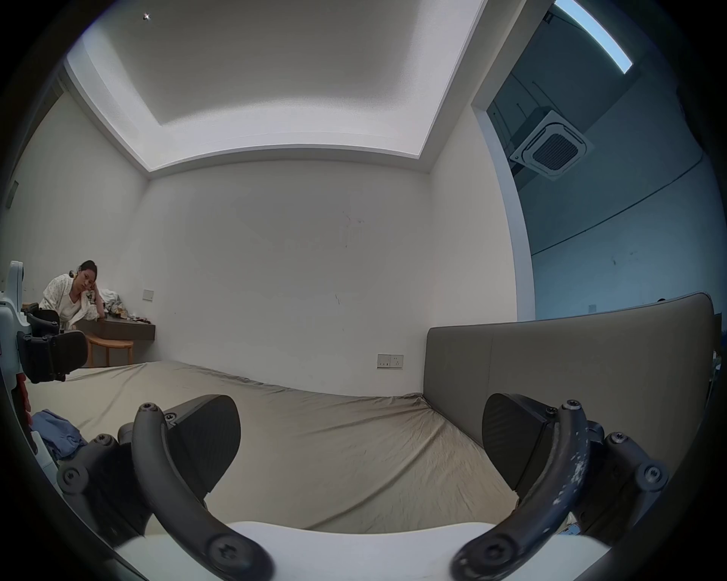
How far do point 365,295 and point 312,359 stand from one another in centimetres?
57.1

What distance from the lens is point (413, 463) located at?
57.0 centimetres

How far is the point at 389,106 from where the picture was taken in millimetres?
1283

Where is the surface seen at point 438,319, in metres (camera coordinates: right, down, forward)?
(0.512, 0.197, 1.407)

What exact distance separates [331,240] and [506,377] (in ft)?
4.515

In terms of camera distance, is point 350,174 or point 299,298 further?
point 350,174

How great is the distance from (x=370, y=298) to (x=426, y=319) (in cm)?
43.7

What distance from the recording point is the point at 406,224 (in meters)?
1.621

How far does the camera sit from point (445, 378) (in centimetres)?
104.8

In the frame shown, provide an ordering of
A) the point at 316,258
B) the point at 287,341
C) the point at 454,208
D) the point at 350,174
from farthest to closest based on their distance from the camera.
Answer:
the point at 350,174 > the point at 316,258 > the point at 287,341 > the point at 454,208

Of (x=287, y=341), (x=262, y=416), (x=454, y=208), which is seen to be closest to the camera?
(x=262, y=416)

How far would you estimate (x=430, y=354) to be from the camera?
1.311 meters

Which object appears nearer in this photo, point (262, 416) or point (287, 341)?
point (262, 416)

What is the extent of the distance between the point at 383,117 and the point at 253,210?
1322 millimetres

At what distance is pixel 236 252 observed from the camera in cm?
146.9

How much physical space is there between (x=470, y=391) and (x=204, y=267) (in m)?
1.956

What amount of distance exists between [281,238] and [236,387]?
110.4cm

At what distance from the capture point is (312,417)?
0.926 metres

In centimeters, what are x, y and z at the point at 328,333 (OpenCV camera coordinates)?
(-23.9, 29.0, 142.5)

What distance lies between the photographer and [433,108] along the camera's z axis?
123.1cm

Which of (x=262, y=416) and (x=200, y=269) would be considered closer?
(x=262, y=416)

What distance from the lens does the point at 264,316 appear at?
1405 millimetres

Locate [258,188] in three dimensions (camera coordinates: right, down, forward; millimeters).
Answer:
(-914, -887, 1581)
